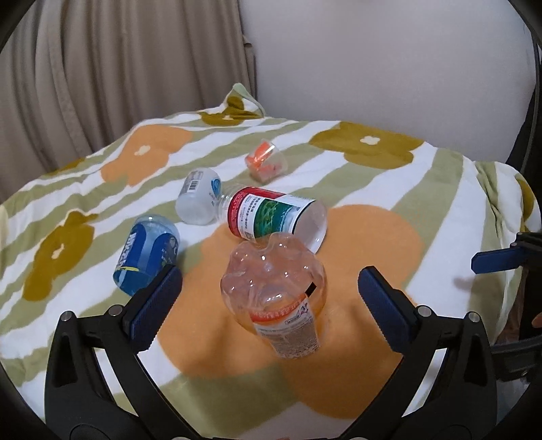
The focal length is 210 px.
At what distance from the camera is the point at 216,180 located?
33.6cm

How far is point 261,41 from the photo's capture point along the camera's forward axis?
66.4 centimetres

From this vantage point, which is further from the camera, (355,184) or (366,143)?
(366,143)

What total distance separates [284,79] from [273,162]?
61.3cm

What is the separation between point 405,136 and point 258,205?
1.519ft

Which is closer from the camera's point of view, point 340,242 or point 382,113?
point 340,242

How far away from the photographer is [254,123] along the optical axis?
658 mm

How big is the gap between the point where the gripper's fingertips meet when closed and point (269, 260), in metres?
0.02

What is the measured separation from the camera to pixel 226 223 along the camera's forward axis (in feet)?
0.95

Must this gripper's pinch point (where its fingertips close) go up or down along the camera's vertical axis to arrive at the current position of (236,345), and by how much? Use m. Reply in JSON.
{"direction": "down", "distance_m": 0.077}

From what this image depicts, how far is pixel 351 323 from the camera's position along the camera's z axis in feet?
0.56

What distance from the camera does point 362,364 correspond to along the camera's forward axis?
0.444 ft

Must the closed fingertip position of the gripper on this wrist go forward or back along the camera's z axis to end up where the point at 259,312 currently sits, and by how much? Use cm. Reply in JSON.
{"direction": "back", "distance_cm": 3.4}

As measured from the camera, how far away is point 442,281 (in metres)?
0.17

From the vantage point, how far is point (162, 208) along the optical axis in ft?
1.13

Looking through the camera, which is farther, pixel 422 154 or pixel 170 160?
pixel 170 160

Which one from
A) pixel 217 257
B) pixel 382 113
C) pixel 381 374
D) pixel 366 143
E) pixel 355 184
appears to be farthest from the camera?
pixel 382 113

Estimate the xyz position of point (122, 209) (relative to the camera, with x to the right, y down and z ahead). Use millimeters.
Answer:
(-313, -19, 356)

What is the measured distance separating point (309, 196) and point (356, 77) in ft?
1.74

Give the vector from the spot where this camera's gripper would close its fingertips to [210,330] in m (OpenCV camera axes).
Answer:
(-0.057, 0.070, 0.038)

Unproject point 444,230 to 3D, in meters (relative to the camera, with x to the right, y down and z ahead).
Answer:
(0.258, 0.018, 0.228)

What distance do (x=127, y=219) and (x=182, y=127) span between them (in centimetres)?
40.4

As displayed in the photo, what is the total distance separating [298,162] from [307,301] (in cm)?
35.5

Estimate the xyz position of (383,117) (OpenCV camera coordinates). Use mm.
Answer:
(374, -336, 555)

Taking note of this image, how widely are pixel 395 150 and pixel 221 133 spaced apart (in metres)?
0.47

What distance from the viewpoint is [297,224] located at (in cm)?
19.7

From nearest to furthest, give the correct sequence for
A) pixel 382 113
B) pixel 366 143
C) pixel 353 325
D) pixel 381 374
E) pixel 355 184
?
pixel 381 374, pixel 353 325, pixel 355 184, pixel 366 143, pixel 382 113
